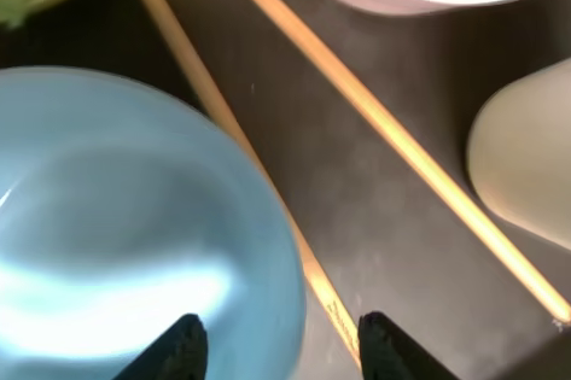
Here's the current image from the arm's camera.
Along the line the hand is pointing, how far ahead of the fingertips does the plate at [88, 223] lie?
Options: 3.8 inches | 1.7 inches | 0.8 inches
1.7 inches
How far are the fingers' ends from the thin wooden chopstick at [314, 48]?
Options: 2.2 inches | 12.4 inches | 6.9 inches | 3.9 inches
3.9 inches
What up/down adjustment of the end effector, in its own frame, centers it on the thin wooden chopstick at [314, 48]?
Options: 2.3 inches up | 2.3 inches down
2.3 inches up
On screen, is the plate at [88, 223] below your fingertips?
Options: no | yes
no
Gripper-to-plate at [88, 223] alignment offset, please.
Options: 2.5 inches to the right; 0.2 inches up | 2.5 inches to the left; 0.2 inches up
2.5 inches to the left; 0.2 inches up
